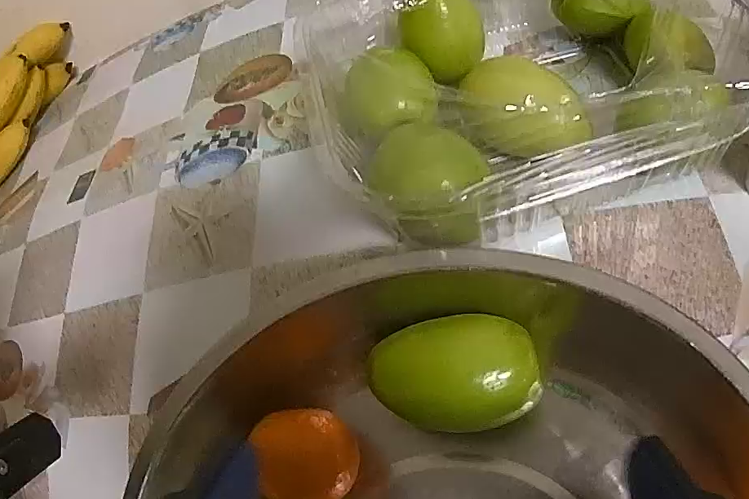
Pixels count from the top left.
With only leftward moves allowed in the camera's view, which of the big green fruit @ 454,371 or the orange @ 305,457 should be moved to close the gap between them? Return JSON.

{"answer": "the big green fruit"}

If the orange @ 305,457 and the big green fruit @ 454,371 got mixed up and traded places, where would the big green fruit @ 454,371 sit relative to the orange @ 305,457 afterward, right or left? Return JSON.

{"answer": "left"}

